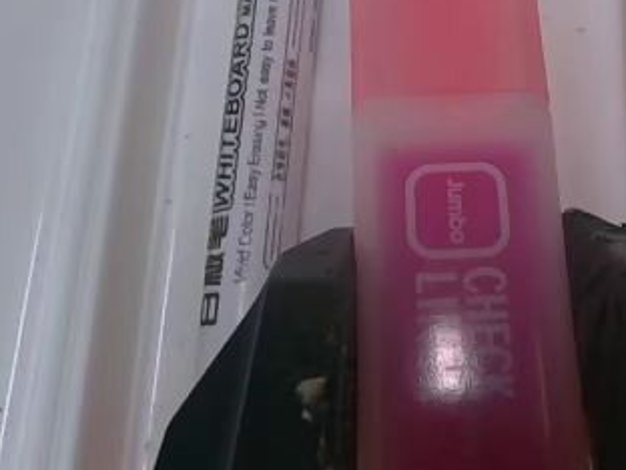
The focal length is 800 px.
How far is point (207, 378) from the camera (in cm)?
7.1
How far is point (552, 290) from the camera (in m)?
0.088
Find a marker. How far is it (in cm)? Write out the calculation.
Location: (257, 199)
Edges: (224, 100), (308, 109)
Size in pixels = √((308 − 224)² + (109 − 100)²) = 84 px
True size ≈ 1.2 cm
Distance from the camera = focal length × true size ÷ size in pixels = 800 × 1.2 ÷ 84 = 11.4 cm
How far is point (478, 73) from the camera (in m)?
0.100
